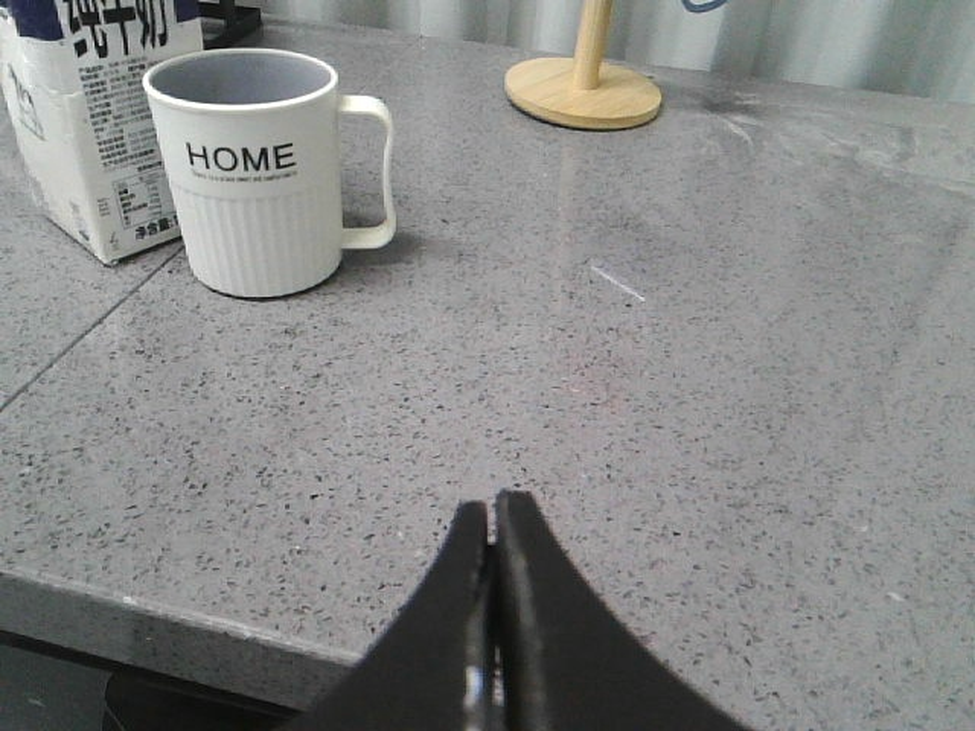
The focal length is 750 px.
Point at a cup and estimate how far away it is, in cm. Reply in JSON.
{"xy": [246, 118], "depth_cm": 30.6}
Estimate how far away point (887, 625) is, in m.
0.24
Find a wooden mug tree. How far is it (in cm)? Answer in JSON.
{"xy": [581, 92], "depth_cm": 59.6}
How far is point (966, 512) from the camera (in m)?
0.28
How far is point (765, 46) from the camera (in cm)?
71.7
